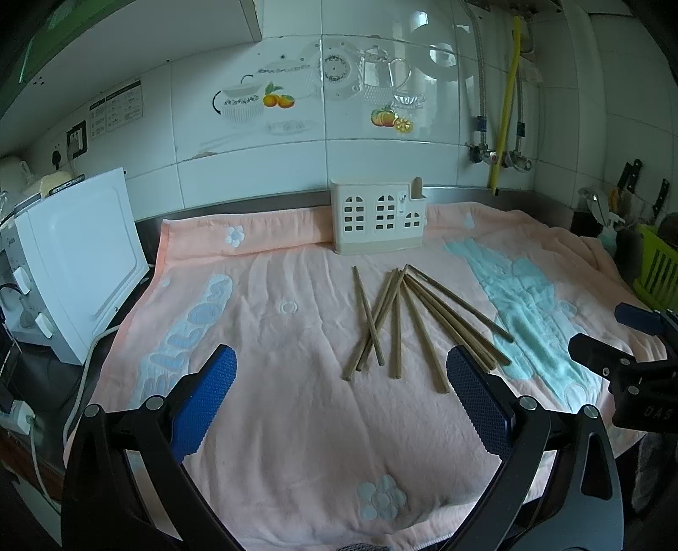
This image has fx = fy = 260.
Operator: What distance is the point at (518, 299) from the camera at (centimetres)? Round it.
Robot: Around 36 centimetres.
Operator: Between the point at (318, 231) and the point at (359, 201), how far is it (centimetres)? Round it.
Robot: I'd say 12 centimetres.
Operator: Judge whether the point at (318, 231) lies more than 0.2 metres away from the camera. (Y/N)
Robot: Y
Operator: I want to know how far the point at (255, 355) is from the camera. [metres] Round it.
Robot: It's 0.29 metres away.
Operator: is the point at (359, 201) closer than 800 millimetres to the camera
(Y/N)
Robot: Y
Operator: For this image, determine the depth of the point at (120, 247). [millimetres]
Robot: Roughly 365 millimetres from the viewpoint.
